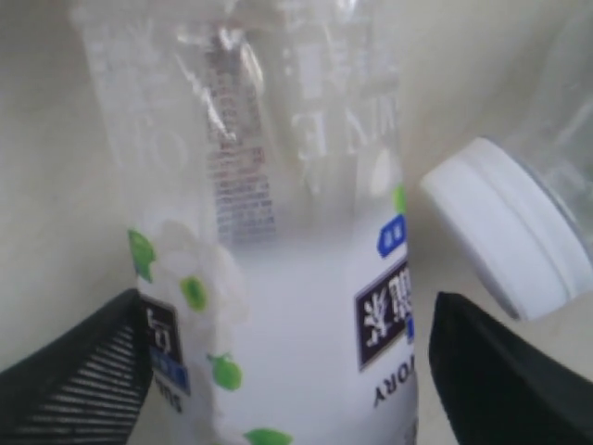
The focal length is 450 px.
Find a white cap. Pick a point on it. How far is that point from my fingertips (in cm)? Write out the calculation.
Where the fingertips would meet: at (301, 323), depth ≈ 12.0 cm
White cap: at (505, 241), depth ≈ 8.8 cm
Ahead = object depth - fingertip depth = 8.8 - 12.0 = -3.2 cm
Right of the fingertips ≈ 3.8 cm
Down from the fingertips ≈ -2.4 cm
Distance = √(ahead² + right² + down²) = √((-3.2)² + 3.8² + (-2.4)²) = 5.5 cm
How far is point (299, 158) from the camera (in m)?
0.077
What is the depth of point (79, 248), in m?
0.148
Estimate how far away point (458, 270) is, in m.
0.144
